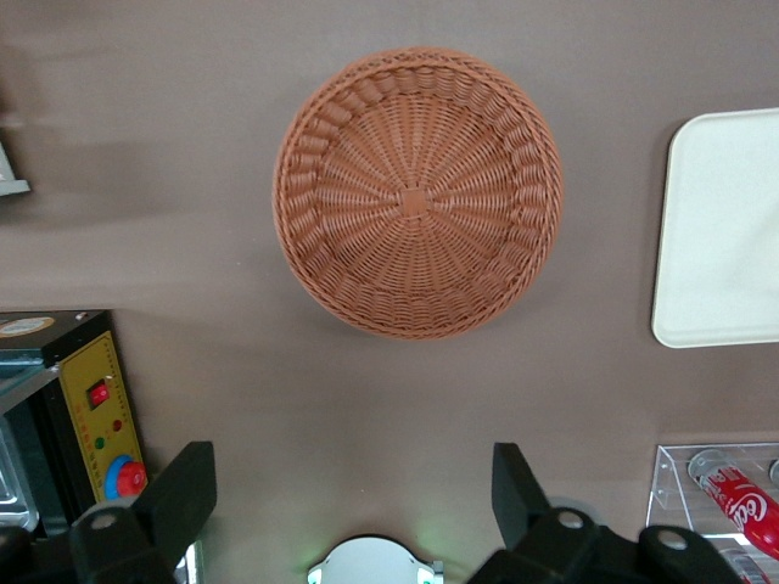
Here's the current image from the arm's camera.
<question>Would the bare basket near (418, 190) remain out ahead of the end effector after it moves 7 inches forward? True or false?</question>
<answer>True</answer>
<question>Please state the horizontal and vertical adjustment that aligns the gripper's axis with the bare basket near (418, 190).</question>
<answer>Move 0.042 metres right and 0.110 metres up.</answer>
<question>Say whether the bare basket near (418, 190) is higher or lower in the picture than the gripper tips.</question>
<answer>The bare basket near (418, 190) is higher in the picture.</answer>
